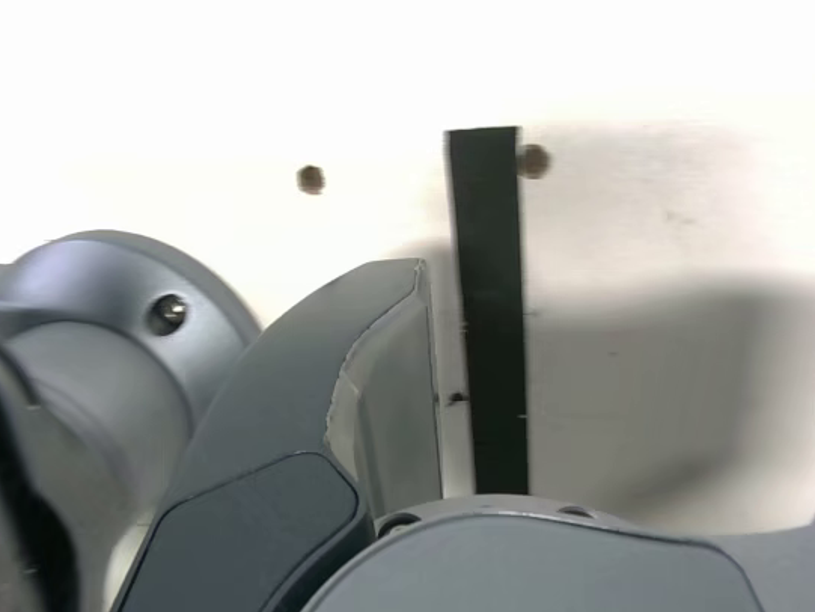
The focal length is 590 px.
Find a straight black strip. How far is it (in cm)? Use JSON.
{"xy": [484, 190], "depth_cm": 16.7}
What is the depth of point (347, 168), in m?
0.170
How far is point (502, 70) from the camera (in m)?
0.153
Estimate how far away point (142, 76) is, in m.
0.169
